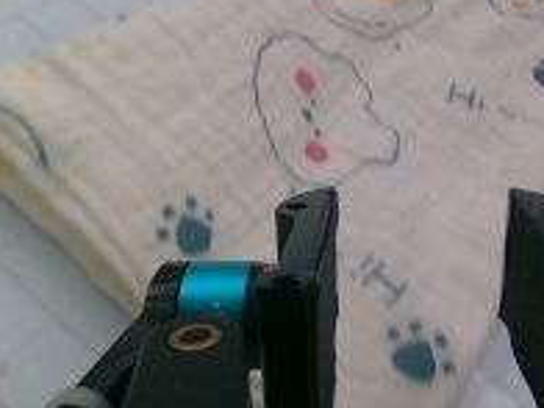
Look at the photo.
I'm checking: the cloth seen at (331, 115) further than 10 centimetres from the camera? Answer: yes
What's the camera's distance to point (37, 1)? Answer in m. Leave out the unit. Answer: 0.217
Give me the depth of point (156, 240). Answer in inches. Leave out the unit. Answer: 6.0
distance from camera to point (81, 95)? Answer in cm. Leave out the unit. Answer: 16.8
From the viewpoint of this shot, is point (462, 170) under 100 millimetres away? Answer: no
